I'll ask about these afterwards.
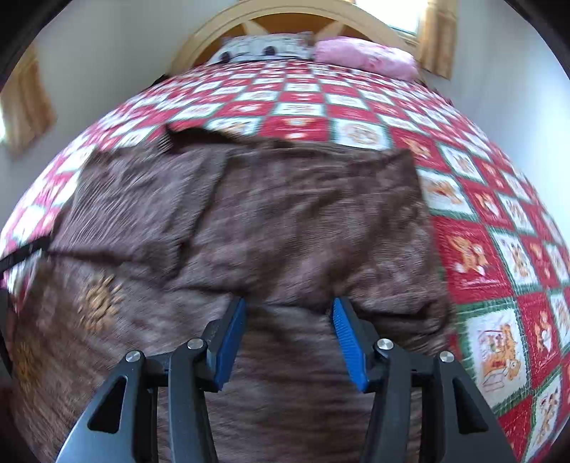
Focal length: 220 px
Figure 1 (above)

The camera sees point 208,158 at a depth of 19.1 centimetres.
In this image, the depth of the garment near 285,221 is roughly 14.8 centimetres.
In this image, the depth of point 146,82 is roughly 117.1 centimetres.
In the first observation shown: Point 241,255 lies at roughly 13.4 centimetres from the camera.
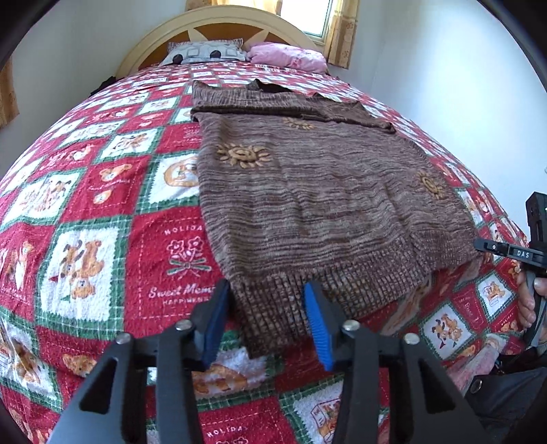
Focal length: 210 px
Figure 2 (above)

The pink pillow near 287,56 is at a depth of 106.3 centimetres.
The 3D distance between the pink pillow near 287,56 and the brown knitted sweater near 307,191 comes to 148.3 centimetres.
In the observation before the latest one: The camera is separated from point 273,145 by 19.8 centimetres.
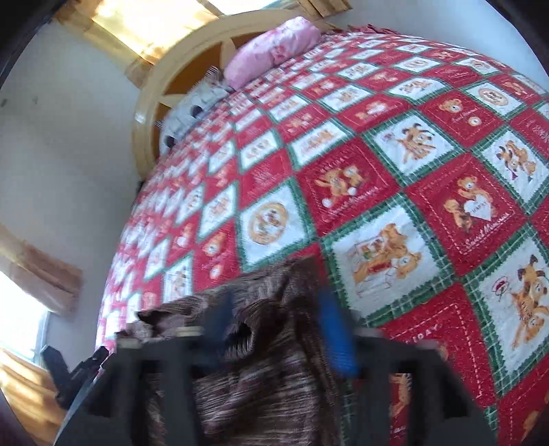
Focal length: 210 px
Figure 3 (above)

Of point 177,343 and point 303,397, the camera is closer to point 177,343.
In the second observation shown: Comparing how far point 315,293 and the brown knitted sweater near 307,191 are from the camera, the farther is the brown knitted sweater near 307,191.
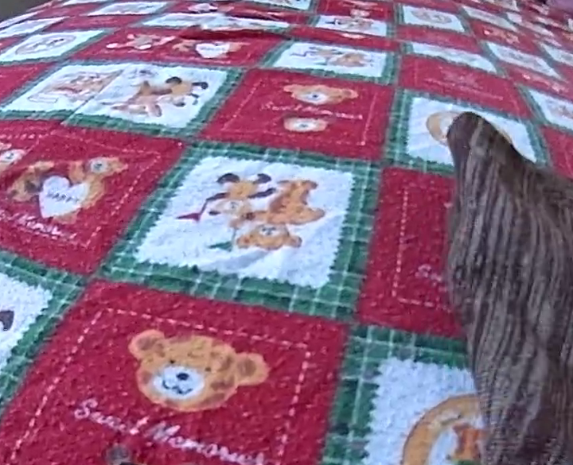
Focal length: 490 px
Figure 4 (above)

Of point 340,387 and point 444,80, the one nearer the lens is point 340,387.
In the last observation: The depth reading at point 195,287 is 16.0 centimetres.
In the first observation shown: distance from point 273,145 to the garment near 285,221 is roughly 9.6 centimetres
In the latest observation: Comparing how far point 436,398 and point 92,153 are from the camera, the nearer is point 436,398.
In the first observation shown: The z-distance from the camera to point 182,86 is 57.9 centimetres.
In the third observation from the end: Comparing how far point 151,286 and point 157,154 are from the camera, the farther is point 157,154.
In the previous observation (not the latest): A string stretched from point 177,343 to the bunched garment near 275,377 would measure 8.0 centimetres.
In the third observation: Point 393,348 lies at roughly 6.2 centimetres from the camera.
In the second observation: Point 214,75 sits 60.5 centimetres from the camera.
